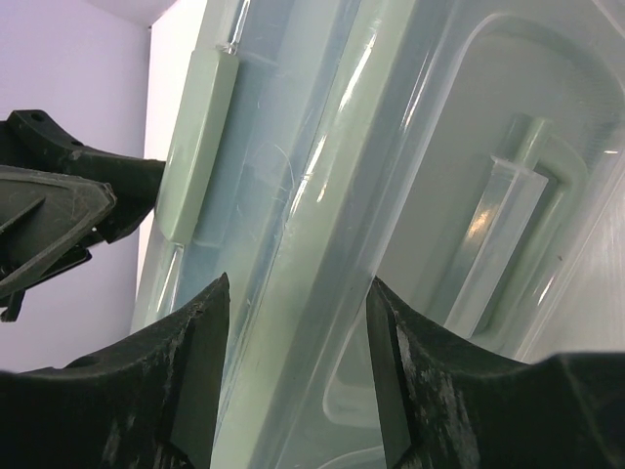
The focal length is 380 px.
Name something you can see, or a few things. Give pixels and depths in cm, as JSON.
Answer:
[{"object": "translucent lid", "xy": [322, 176], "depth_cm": 12.4}, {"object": "handle", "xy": [498, 225], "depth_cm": 18.9}]

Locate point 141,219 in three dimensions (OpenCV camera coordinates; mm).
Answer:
(-104, -10, 228)

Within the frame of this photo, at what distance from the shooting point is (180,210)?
16.9cm

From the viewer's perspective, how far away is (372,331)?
13.3 cm

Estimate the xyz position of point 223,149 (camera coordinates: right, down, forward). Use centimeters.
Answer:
(-4.2, -3.9, 17.3)

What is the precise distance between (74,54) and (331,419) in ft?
2.794

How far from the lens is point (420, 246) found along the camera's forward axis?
0.183m

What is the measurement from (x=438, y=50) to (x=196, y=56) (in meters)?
0.101

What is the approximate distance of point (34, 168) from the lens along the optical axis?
23.6 centimetres

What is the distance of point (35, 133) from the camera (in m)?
0.229

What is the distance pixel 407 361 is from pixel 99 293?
827 mm

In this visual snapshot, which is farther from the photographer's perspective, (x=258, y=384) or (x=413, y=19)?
(x=258, y=384)

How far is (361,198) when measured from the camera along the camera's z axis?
0.122 meters

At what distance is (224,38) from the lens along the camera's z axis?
0.166m

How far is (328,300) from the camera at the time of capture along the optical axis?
5.10 inches

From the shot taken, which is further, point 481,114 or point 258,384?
point 481,114

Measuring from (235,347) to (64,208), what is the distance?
0.102 metres

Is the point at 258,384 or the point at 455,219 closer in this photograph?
the point at 258,384
